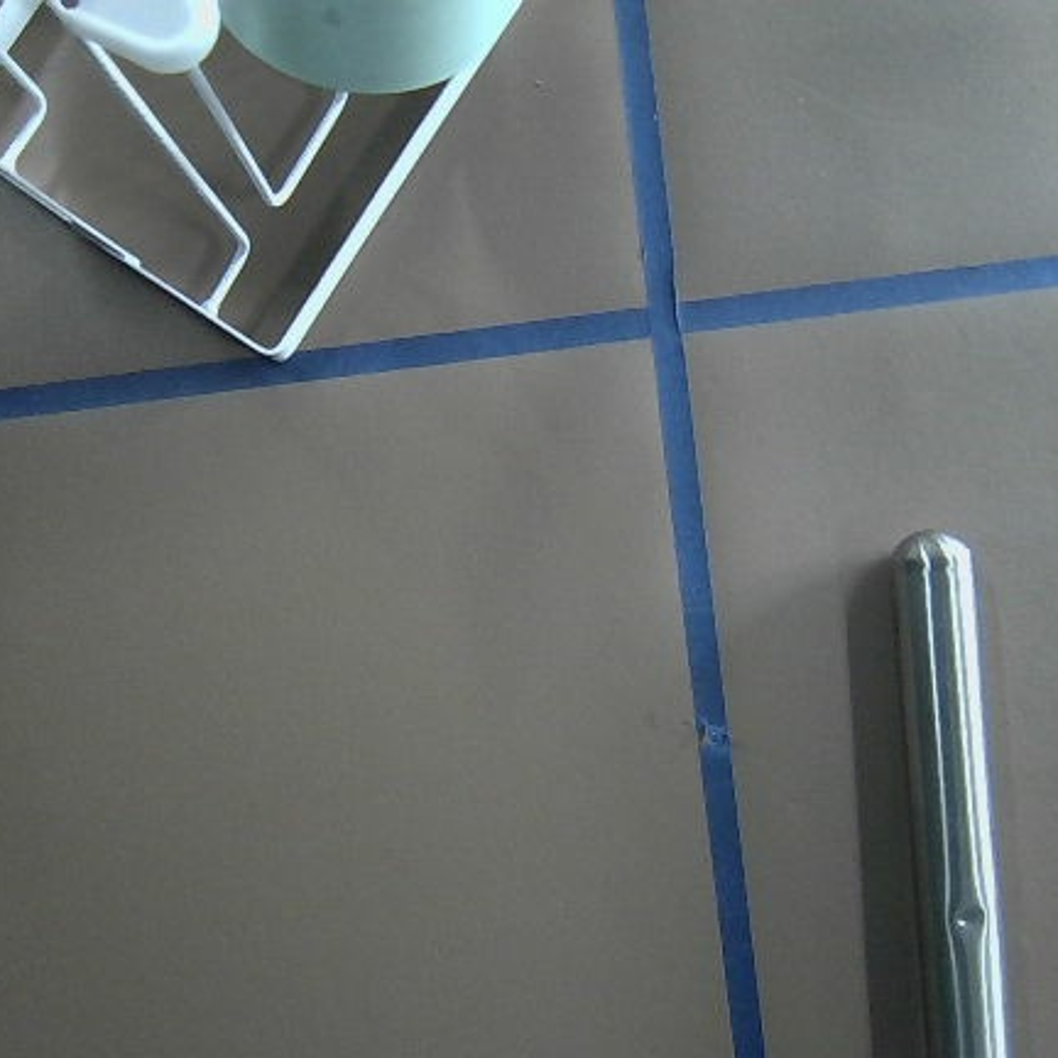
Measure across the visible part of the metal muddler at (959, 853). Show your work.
Physical size ≈ 2.3 cm
Edges: (917, 856), (995, 852)
Size in pixels = √((995 − 917)² + (856 − 852)²) = 78 px
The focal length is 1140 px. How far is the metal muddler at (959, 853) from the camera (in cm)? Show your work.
Depth = focal length × physical size / size in pixels = 1140 × 2.3 / 78 = 33.6 cm
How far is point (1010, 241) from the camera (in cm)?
35.8
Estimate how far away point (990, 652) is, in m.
0.364
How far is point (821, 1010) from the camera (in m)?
0.370
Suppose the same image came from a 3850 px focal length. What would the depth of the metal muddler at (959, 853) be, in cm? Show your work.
Depth = focal length × physical size / size in pixels = 3850 × 2.3 / 78 = 113.5 cm
